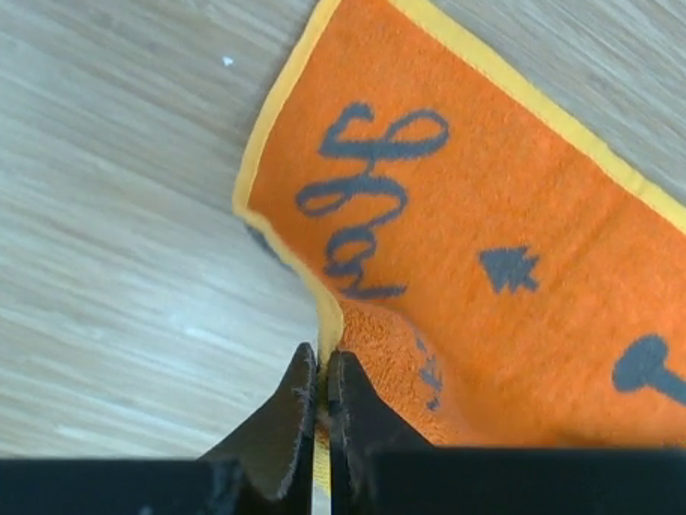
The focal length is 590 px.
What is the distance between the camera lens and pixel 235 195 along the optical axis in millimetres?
252

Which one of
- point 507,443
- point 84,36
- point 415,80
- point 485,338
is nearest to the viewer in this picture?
point 84,36

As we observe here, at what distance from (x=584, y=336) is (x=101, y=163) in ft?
0.82

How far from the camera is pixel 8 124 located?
226 millimetres

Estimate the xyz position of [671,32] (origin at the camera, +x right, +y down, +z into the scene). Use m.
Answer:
(0.150, -0.103, 0.274)

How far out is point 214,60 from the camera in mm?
235

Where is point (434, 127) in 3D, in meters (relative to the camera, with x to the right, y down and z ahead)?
(0.040, -0.057, 0.262)

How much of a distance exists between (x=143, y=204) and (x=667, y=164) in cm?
24.9

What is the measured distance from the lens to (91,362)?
0.849 ft

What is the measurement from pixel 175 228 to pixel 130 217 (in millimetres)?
19

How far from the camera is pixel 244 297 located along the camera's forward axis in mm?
266

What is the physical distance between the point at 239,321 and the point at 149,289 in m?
0.04

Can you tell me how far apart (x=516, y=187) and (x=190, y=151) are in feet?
0.49

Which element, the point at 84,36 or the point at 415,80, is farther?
the point at 415,80

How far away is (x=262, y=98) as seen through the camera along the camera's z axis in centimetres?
24.3

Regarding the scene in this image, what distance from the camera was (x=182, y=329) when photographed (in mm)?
264

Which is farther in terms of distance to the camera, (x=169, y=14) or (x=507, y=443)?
(x=507, y=443)

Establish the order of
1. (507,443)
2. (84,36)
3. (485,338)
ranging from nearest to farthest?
(84,36)
(485,338)
(507,443)

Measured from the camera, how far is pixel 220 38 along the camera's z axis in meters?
0.23

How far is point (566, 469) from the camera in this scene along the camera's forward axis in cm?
3.4

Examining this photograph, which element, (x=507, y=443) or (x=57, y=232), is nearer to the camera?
(x=57, y=232)

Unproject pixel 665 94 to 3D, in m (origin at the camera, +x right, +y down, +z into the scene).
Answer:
(0.153, -0.077, 0.282)

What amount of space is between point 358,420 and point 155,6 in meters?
0.19
